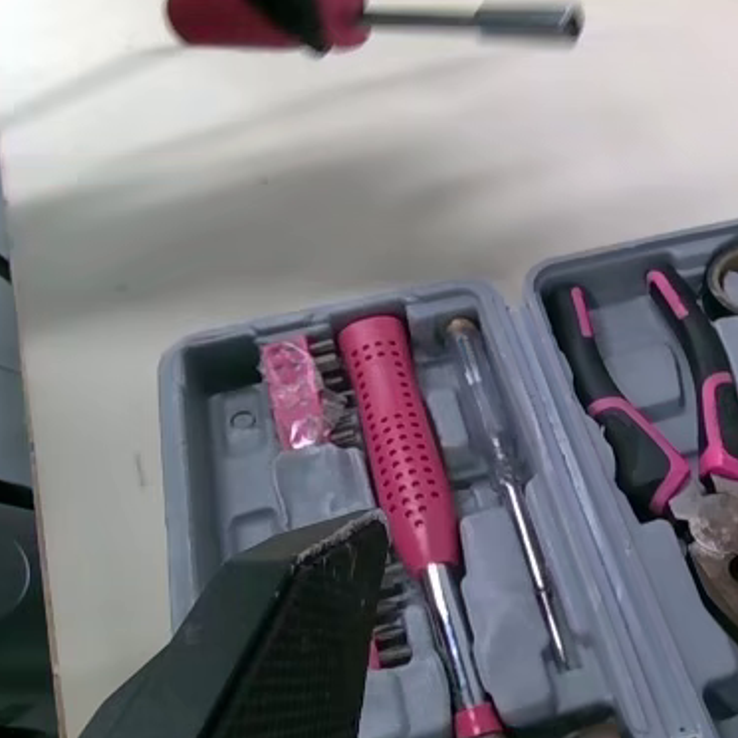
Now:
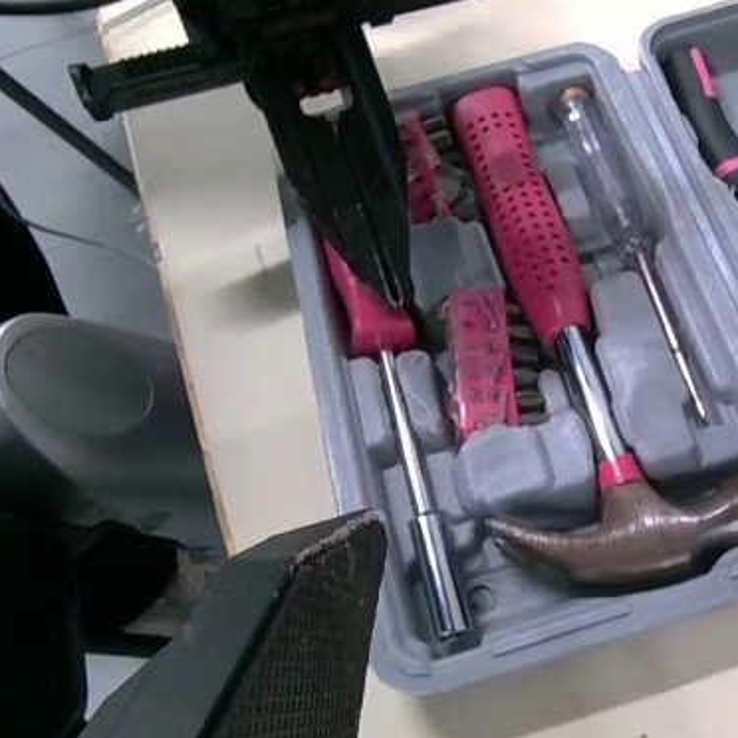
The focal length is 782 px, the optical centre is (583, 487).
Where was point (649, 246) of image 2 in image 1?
[521, 482]
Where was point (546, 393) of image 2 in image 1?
[410, 632]
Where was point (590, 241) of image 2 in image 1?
[466, 469]
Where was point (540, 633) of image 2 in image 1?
out of view
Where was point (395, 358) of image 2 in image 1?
hidden
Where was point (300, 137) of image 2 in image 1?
moved
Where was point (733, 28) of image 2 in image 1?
[613, 269]
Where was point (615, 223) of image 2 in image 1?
[491, 454]
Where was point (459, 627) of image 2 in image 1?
out of view
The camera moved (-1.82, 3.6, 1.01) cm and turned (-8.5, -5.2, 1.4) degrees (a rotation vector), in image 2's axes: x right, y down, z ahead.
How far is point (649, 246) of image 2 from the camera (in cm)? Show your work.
Match in image 1: (521, 482)
Lens distortion: small
Corrected for the turn = (521, 482) rotated by (8.5, 5.2, -1.4) degrees = (590, 366)
Disparity in y = 366 - 246 = 120 px
Pixels from centre = 366 - 487 = -121 px
Depth = (focal length × move down - pixels from centre × move ahead) / disparity = (782 × 3.6 - (-121) × 1.01) / 120 = (2815.2 - (-122.21)) / 120 = 2937.41 / 120 = 24.5 cm
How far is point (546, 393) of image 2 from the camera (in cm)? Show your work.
Match in image 1: (410, 632)
Lens distortion: small
Corrected for the turn = (410, 632) rotated by (8.5, 5.2, -1.4) degrees = (488, 516)
Disparity in y = 516 - 393 = 123 px
Pixels from centre = 516 - 487 = 29 px
Depth = (focal length × move down - pixels from centre × move ahead) / disparity = (782 × 3.6 - 29 × 1.01) / 123 = (2815.2 - 29.29) / 123 = 2785.91 / 123 = 22.6 cm
